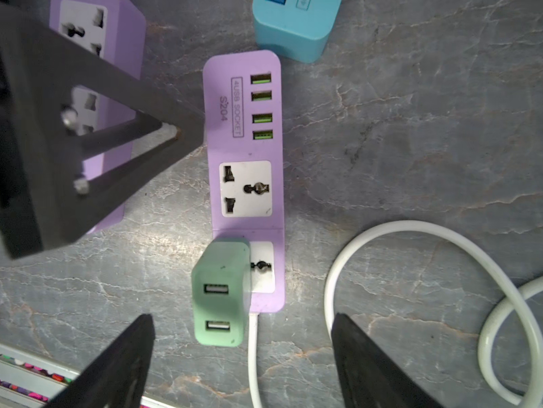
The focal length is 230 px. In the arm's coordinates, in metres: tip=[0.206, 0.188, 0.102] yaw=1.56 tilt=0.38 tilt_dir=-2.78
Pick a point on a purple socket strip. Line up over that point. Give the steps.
Purple socket strip: pixel (245, 148)
Spot straight below the gripper: (244, 302)
Offset right in the image ≈ -0.005 m
Offset up in the image ≈ 0.073 m
Image right, in the arm's axes = (cos(yaw), sin(yaw)) = (cos(1.56), sin(1.56)) = (0.011, 1.000)
Image up, in the arm's axes = (-sin(yaw), cos(yaw)) = (-1.000, 0.011)
Move = offset right × image right + offset up × image up = -0.005 × (0.011, 1.000) + 0.073 × (-1.000, 0.011) = (-0.073, -0.004) m
New position = tip + move = (0.206, 0.188) + (-0.073, -0.004) = (0.133, 0.184) m
Length of the move = √((-0.073)² + (-0.004)²) = 0.073 m
Already lined up (within 0.02 m)? 0.073 ≥ 0.02, so no
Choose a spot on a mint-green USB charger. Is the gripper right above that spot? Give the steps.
Mint-green USB charger: pixel (221, 293)
Spot straight below the gripper: (244, 302)
Offset right in the image ≈ -0.012 m
Offset up in the image ≈ 0.004 m
Image right, in the arm's axes = (cos(yaw), sin(yaw)) = (cos(1.56), sin(1.56)) = (0.011, 1.000)
Image up, in the arm's axes = (-sin(yaw), cos(yaw)) = (-1.000, 0.011)
Move = offset right × image right + offset up × image up = -0.012 × (0.011, 1.000) + 0.004 × (-1.000, 0.011) = (-0.004, -0.012) m
New position = tip + move = (0.206, 0.188) + (-0.004, -0.012) = (0.202, 0.176) m
Length of the move = √((-0.004)² + (-0.012)²) = 0.013 m
Lined up (within 0.02 m)? 0.013 < 0.02, so yes
